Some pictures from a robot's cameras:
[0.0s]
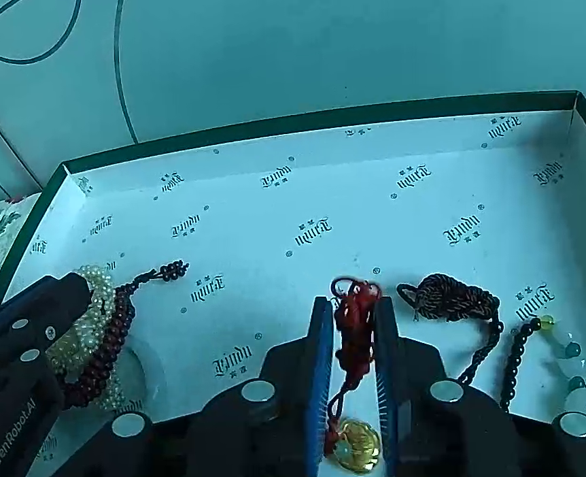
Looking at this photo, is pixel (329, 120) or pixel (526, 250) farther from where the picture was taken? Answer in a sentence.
Between pixel (329, 120) and pixel (526, 250), the greater distance from the camera belongs to pixel (329, 120).
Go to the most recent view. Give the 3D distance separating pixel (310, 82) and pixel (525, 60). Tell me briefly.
distance from pixel (310, 82) to pixel (525, 60) is roughly 14.2 cm
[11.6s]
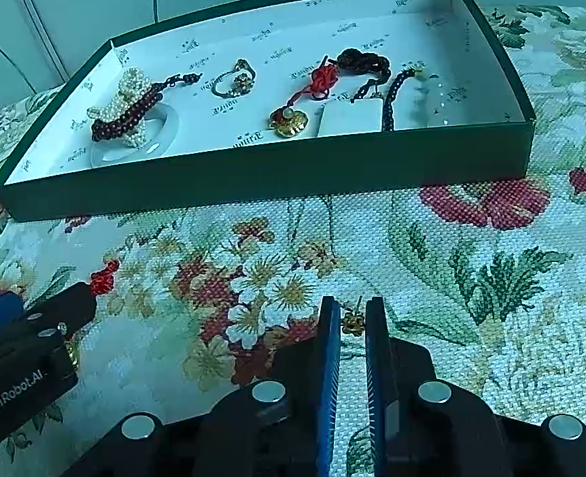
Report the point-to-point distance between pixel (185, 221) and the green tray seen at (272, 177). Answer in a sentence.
Measured point to point, pixel (185, 221) and the green tray seen at (272, 177) are 5.6 cm apart.
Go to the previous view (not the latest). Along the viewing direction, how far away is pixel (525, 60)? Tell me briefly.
Pixel (525, 60) appears at a camera distance of 21.7 cm.
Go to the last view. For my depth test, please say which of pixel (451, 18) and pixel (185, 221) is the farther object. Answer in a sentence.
Of pixel (451, 18) and pixel (185, 221), the camera is farther from pixel (451, 18).
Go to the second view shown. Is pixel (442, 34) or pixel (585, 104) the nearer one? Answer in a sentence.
For pixel (442, 34) versus pixel (585, 104), closer to the camera is pixel (585, 104).
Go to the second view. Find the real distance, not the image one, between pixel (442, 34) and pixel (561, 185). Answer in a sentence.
A straight line from pixel (442, 34) to pixel (561, 185) would be 17.0 cm long.
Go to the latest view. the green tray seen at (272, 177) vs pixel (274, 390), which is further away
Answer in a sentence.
Measured from the camera, the farther of the green tray seen at (272, 177) and pixel (274, 390) is the green tray seen at (272, 177).
